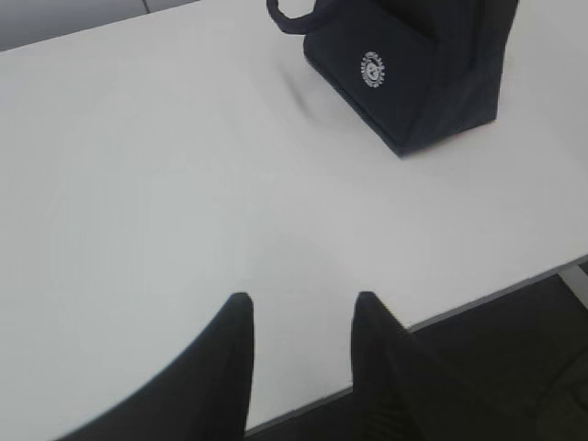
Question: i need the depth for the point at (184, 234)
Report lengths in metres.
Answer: 0.426 metres

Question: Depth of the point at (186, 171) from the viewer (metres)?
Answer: 0.475 metres

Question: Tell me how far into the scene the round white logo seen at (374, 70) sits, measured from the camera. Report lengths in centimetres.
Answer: 44.6 centimetres

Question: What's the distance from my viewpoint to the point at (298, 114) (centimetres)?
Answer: 51.8 centimetres

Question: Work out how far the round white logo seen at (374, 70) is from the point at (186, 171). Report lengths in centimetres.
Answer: 21.7 centimetres

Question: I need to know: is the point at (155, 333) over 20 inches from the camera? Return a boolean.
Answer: False

